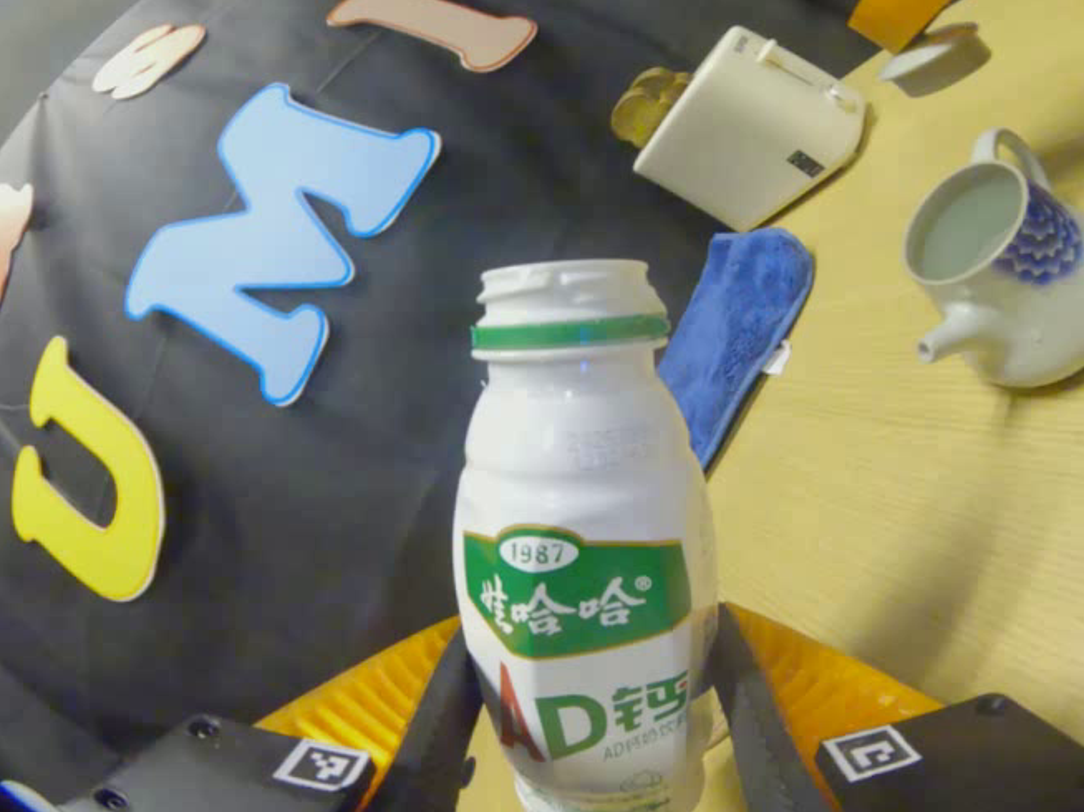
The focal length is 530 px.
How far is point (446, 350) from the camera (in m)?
0.539
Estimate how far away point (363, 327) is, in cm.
52.7
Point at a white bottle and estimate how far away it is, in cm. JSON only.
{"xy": [584, 516], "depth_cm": 8.6}
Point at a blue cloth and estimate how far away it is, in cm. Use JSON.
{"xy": [759, 267], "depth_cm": 43.1}
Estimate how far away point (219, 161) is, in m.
0.495
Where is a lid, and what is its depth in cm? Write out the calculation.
Pixel: (561, 305)
Opposite edges: (485, 309), (657, 297)
Apparent size = √((657 - 485)² + (309 - 297)²) = 172 px
Real size ≈ 3.2 cm
Depth = focal length × real size / apparent size = 530 × 3.2 / 172 = 9.9 cm
